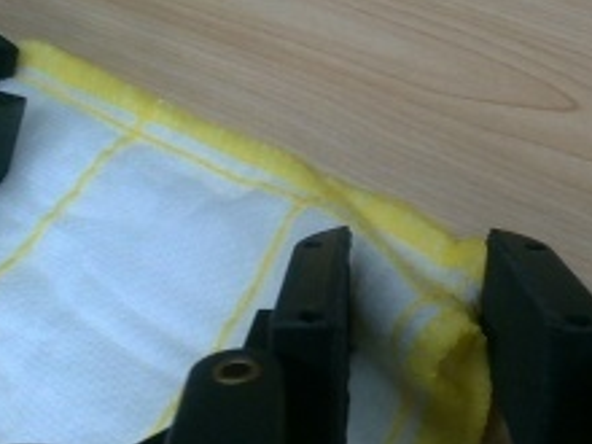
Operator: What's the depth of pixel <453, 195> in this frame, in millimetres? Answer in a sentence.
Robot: The distance between the lens and pixel <453, 195> is 124 mm.
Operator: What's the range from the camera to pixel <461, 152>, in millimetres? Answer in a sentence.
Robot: The distance between the lens and pixel <461, 152> is 130 mm.
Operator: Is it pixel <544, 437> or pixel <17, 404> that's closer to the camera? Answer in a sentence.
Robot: When pixel <544, 437> and pixel <17, 404> are compared by distance to the camera, the closer is pixel <544, 437>.
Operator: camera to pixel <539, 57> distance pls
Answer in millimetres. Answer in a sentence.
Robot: Pixel <539, 57> lies at roughly 140 mm from the camera.
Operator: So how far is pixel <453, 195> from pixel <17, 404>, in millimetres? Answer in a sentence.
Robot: The distance from pixel <453, 195> to pixel <17, 404> is 92 mm.
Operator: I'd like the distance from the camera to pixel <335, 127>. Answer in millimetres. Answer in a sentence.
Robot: Along the camera's viewing axis, pixel <335, 127> is 139 mm out.
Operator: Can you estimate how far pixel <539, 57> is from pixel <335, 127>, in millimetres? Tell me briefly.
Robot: Straight-line distance, pixel <335, 127> to pixel <539, 57>: 54 mm.
